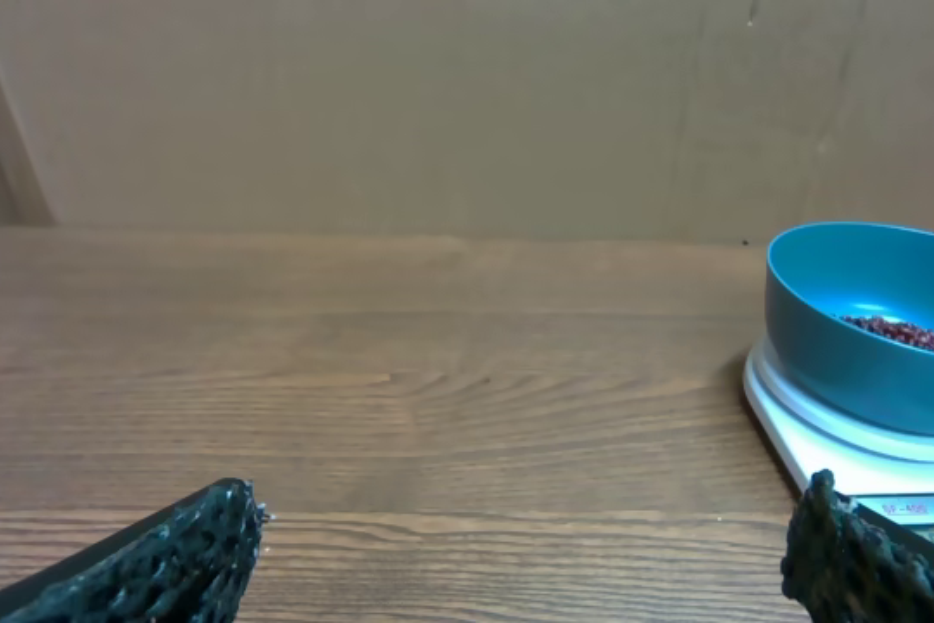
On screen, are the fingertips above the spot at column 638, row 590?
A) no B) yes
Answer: B
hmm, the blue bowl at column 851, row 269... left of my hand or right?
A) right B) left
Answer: A
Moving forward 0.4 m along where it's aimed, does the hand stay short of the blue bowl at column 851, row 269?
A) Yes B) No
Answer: B
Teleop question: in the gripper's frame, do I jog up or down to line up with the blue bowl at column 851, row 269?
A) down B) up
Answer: A
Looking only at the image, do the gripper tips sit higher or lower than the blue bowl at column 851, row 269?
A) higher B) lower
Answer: B
